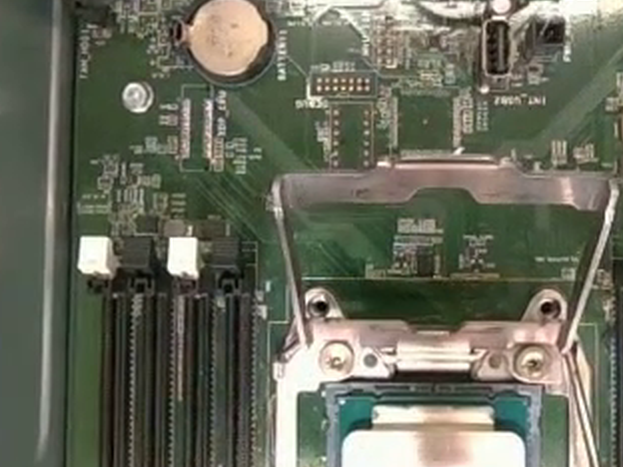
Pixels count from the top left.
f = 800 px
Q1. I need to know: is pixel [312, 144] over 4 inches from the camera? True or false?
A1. True.

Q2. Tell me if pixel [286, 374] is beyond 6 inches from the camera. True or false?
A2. True.

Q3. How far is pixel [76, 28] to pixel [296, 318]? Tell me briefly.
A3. Looks like 3.6 inches.

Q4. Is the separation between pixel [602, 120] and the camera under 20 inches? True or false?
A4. True.

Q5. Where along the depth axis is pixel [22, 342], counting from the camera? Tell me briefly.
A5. 7.3 inches from the camera.

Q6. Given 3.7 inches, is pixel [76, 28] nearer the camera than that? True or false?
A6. False.

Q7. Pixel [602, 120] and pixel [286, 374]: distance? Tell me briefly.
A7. Somewhere around 3.9 inches.

